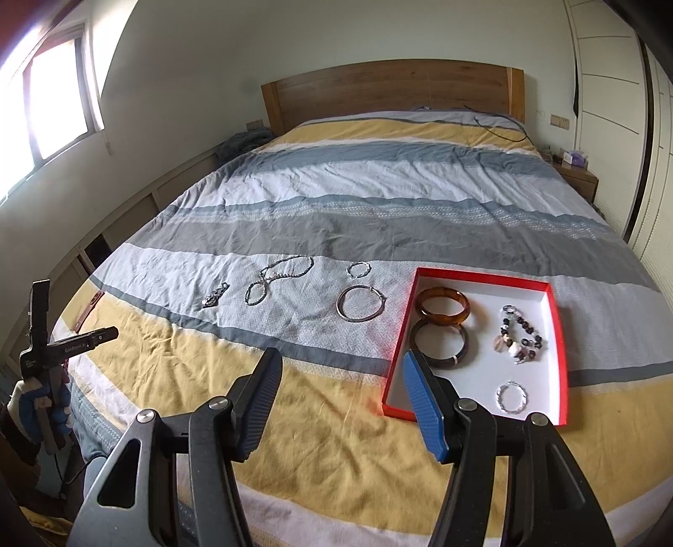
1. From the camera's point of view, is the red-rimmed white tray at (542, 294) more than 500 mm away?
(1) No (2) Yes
(1) No
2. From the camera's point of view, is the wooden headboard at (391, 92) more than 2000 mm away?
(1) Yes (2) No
(2) No
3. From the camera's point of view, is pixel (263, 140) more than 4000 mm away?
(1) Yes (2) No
(2) No
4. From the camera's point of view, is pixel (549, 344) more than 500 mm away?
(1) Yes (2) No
(2) No
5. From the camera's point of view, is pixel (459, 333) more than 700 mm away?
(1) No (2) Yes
(1) No
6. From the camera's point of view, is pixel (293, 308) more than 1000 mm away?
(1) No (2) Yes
(1) No
